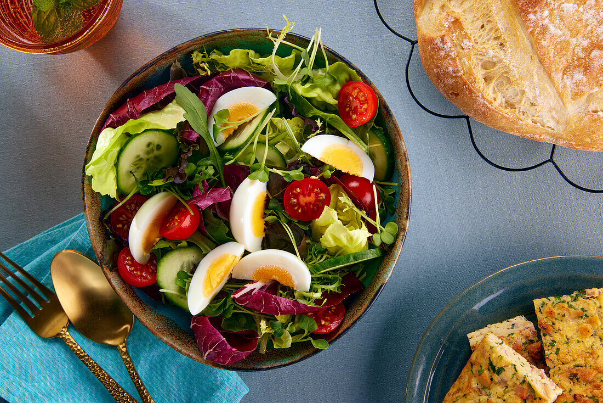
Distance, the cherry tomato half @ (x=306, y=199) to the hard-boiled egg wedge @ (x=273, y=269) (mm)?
51 mm.
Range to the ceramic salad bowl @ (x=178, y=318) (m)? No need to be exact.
0.38 m.
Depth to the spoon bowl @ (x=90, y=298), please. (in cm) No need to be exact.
40 cm.
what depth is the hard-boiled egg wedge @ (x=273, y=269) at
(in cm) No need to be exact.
36 cm.
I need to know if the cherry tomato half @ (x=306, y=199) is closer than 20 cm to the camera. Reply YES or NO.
NO.
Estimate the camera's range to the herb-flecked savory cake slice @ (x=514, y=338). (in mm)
389 mm.
